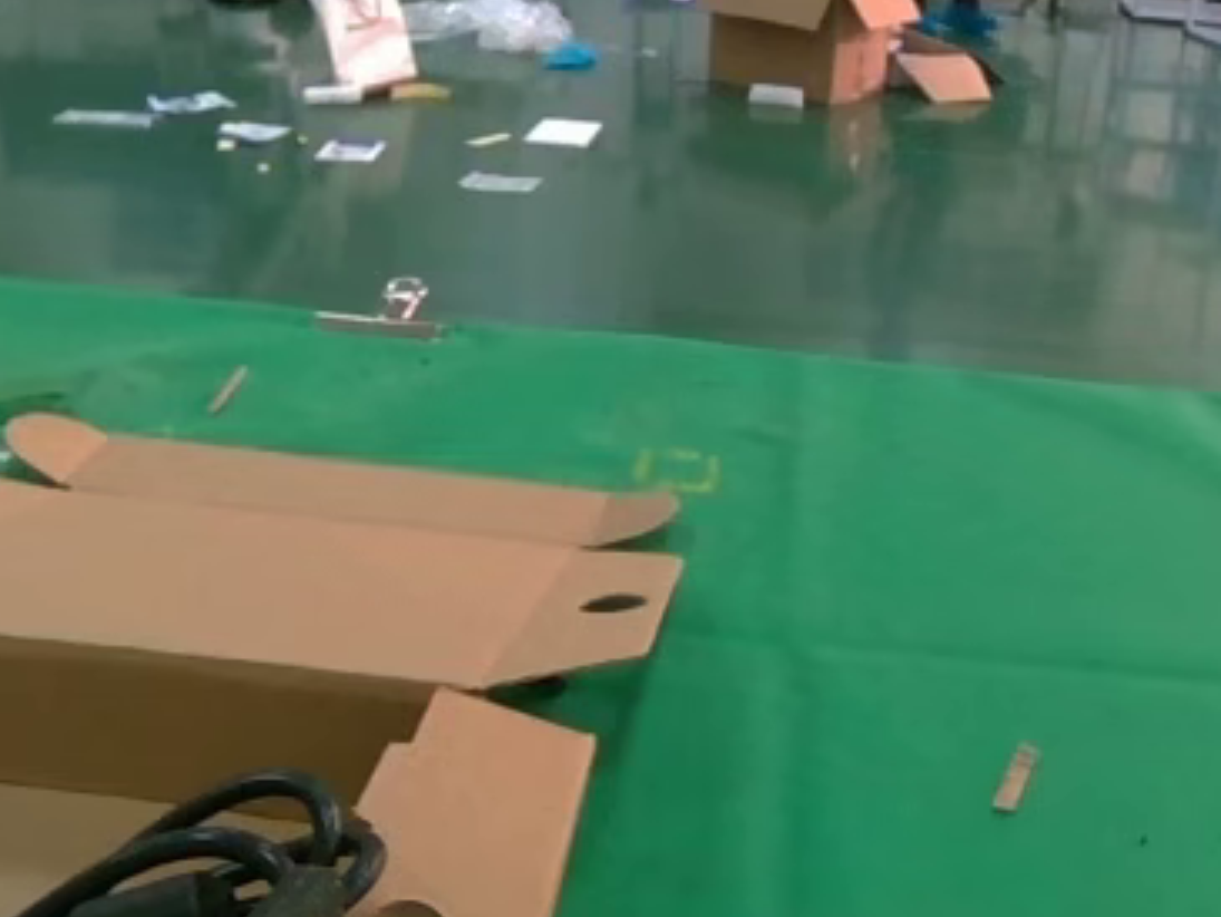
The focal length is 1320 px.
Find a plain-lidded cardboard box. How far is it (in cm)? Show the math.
Location: (807, 35)
Edges: (713, 27), (890, 43)
Apparent size = √((890 - 713)² + (43 - 27)²) = 178 px
Physical size ≈ 57.5 cm
Distance from the camera = focal length × physical size / apparent size = 1320 × 57.5 / 178 = 426.4 cm
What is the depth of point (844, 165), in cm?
369.6
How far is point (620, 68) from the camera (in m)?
4.419
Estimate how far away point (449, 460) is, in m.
0.628
